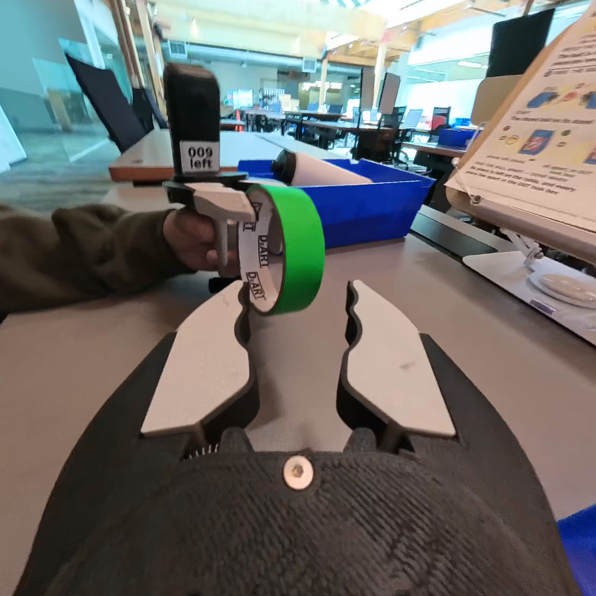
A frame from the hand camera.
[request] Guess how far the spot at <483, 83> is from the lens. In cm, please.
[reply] 149.4 centimeters.
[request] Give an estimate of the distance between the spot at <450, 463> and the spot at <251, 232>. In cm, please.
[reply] 17.4 centimeters.
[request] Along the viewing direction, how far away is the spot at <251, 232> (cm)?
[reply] 18.9 centimeters.
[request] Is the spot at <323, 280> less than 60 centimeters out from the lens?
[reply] Yes.
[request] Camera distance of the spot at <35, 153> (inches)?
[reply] 156.8 inches.
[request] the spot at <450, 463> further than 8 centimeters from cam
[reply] No.
